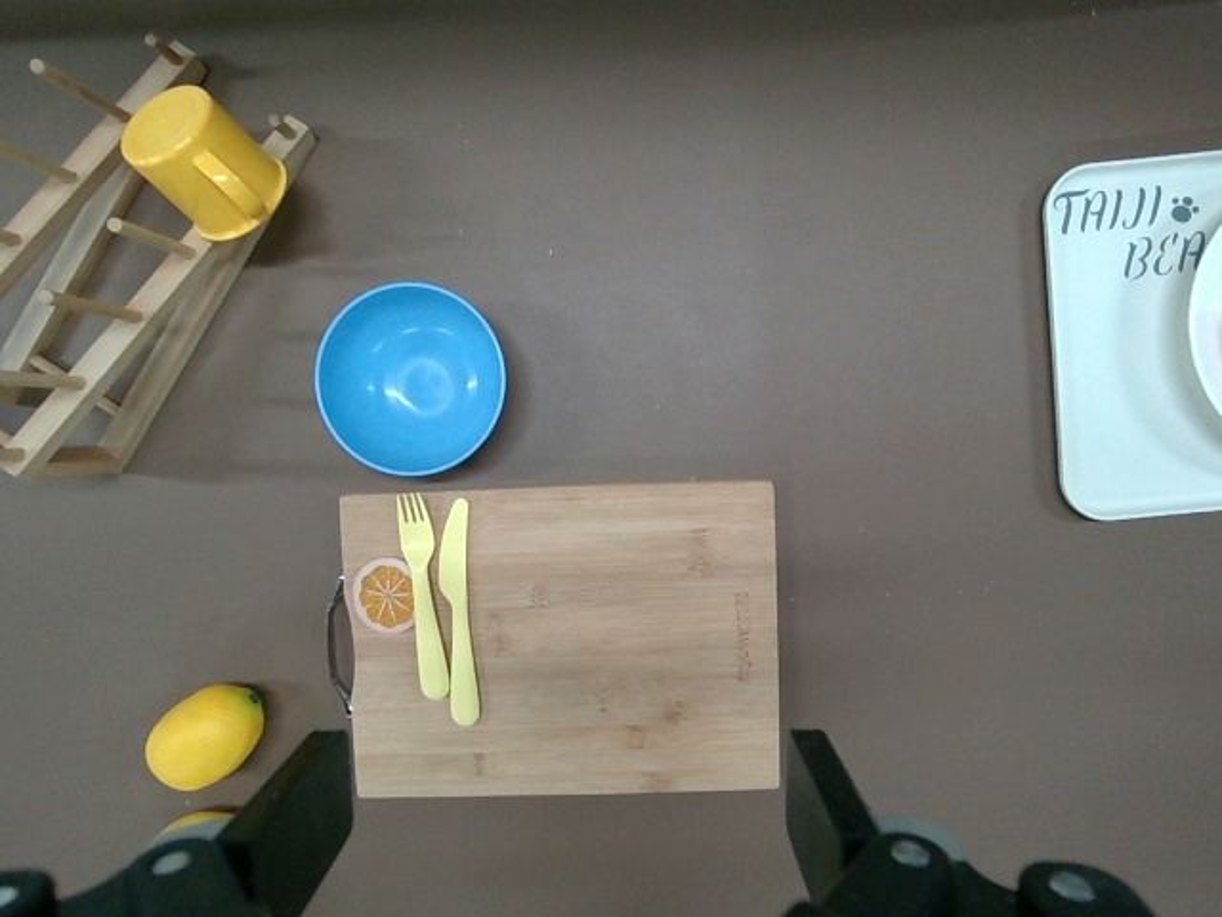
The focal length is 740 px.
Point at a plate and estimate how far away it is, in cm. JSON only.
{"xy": [409, 371], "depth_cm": 55.1}
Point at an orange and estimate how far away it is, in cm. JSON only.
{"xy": [384, 600], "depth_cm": 56.1}
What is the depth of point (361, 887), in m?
0.59
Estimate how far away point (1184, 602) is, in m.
0.56
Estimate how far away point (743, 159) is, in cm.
55.4
